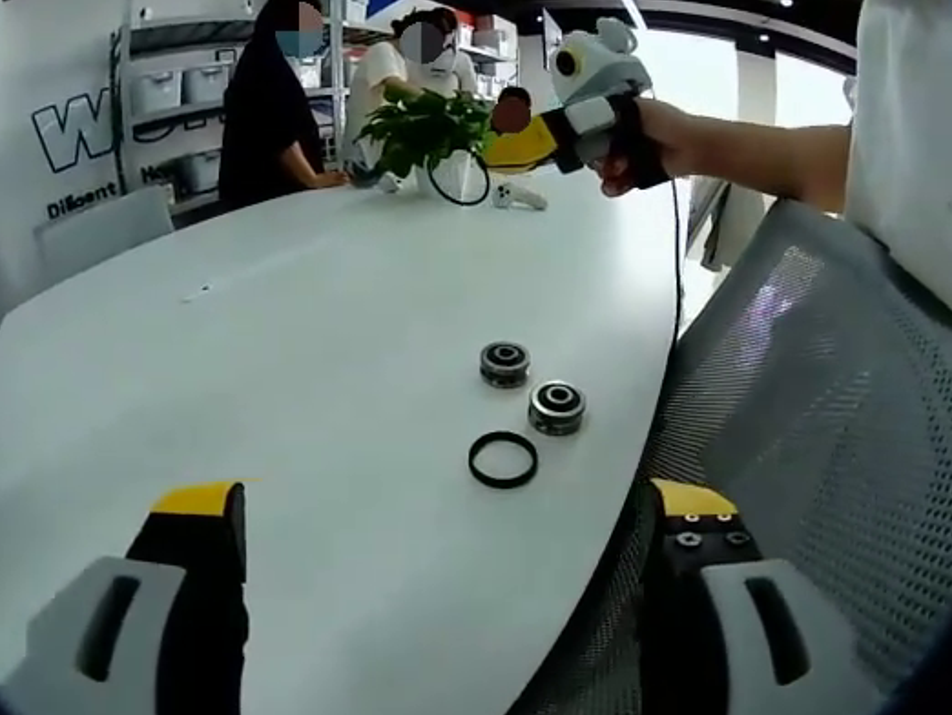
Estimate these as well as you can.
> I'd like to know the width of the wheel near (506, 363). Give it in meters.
0.040 m.
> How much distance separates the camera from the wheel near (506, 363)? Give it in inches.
12.0 in.
